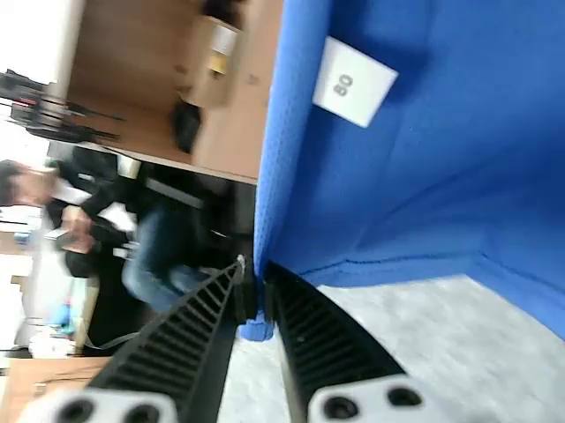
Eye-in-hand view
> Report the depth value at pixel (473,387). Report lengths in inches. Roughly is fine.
7 in.
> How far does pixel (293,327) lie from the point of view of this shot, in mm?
98 mm.
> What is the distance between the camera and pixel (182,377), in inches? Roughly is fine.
3 in.
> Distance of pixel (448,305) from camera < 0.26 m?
Yes.
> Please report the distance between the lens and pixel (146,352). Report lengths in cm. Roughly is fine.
9 cm.
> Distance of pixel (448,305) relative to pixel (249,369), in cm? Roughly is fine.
26 cm.
